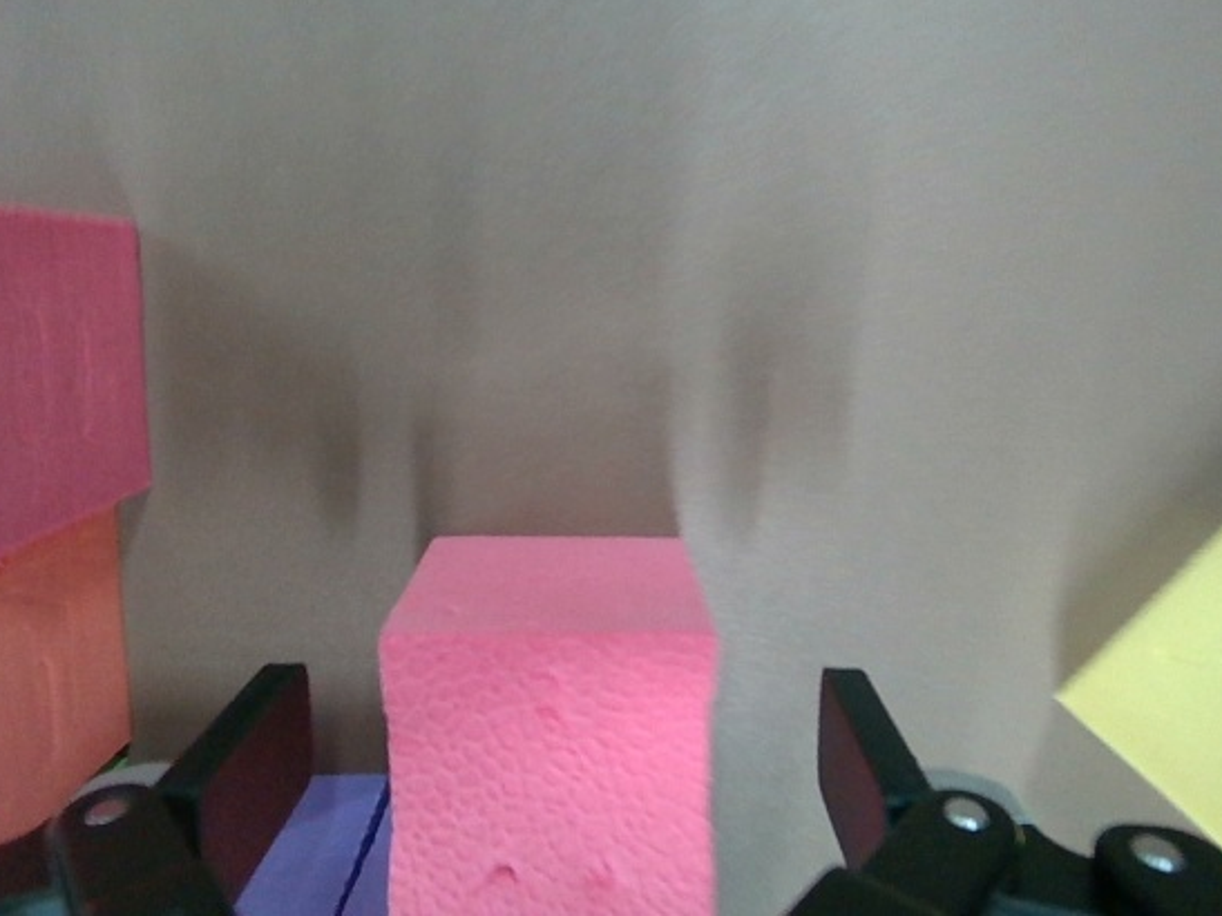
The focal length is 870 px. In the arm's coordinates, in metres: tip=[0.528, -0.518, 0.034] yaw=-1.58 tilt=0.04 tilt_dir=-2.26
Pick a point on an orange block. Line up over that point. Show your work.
Orange block: pixel (14, 693)
Spot straight below the gripper: (564, 716)
Error right in the picture ~ -0.110 m
Error up in the picture ~ 0.003 m
Picture right, in the arm's axes = (cos(yaw), sin(yaw)) = (cos(-1.58), sin(-1.58)) = (-0.009, -1.000)
Picture up, in the arm's axes = (-sin(yaw), cos(yaw)) = (1.000, -0.009)
Move = error right * picture right + error up * picture up = -0.110 * (-0.009, -1.000) + 0.003 * (1.000, -0.009) = (0.004, 0.110) m
New position = tip + move = (0.528, -0.518) + (0.004, 0.110) = (0.532, -0.408) m
Length of the move = sqrt(0.004**2 + 0.110**2) = 0.110 m
Lined up to begin with (within 0.02 m)? 0.110 >= 0.02, so no
